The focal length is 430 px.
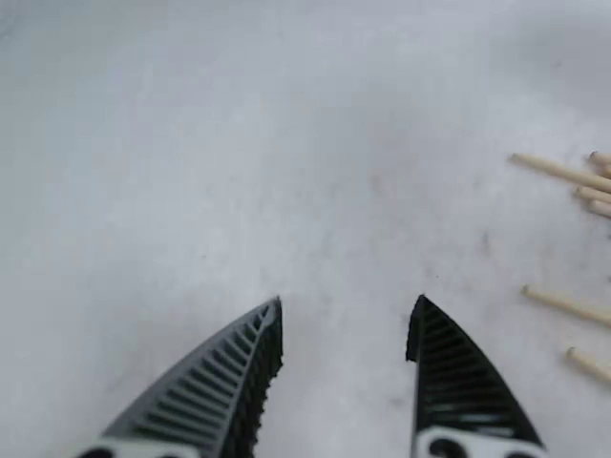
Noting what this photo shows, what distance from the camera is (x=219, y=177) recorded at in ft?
0.741

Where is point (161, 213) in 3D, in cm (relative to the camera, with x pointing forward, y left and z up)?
(22.1, 6.8, 0.5)

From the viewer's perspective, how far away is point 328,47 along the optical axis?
0.852 ft

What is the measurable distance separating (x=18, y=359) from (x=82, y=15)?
240mm

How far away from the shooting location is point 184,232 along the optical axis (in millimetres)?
214

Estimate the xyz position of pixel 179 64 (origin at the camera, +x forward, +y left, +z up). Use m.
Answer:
(0.271, 0.073, 0.099)

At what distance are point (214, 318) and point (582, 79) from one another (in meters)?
0.219

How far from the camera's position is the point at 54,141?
255 millimetres

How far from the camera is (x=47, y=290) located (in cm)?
21.0

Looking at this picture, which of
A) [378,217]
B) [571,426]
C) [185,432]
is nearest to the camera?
[185,432]

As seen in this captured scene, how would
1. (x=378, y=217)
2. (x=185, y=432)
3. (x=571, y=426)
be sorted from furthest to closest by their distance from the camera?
(x=378, y=217), (x=571, y=426), (x=185, y=432)

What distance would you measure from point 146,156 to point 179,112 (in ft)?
0.110

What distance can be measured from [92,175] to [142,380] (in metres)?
0.118

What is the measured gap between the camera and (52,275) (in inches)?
8.42

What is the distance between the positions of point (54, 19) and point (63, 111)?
0.096 meters

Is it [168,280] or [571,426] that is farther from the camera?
[168,280]

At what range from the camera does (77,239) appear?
22.1cm

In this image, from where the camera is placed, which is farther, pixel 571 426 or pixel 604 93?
pixel 604 93

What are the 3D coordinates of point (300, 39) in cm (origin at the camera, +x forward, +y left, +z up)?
(26.7, -0.2, 11.3)

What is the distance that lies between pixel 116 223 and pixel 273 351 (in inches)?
5.43

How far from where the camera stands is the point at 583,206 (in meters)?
0.192

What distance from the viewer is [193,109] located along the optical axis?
25.1 cm

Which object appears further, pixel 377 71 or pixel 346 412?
pixel 377 71
